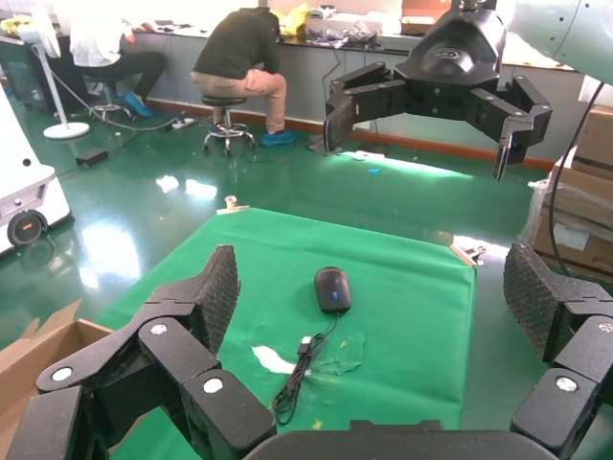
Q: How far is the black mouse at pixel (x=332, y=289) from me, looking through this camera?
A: approx. 75.2 centimetres
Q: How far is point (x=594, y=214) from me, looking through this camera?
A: approx. 191.9 centimetres
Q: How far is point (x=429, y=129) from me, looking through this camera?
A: approx. 375.3 centimetres
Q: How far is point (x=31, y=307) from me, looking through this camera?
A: approx. 227.3 centimetres
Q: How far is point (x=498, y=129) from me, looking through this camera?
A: approx. 29.1 centimetres
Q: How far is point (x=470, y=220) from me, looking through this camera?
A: approx. 277.7 centimetres
